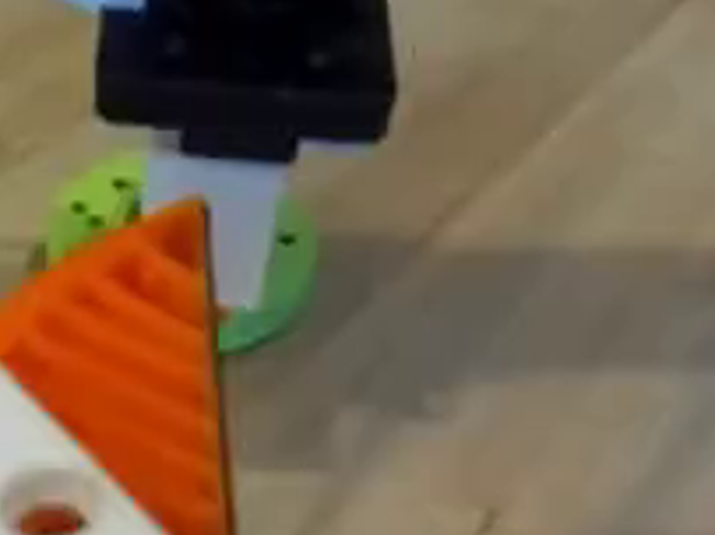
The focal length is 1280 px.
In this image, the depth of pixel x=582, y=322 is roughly 43.7 centimetres.
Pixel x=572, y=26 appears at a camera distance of 58.9 centimetres.
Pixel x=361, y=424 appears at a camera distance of 38.8 centimetres.
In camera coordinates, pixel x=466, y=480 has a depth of 37.8 centimetres.
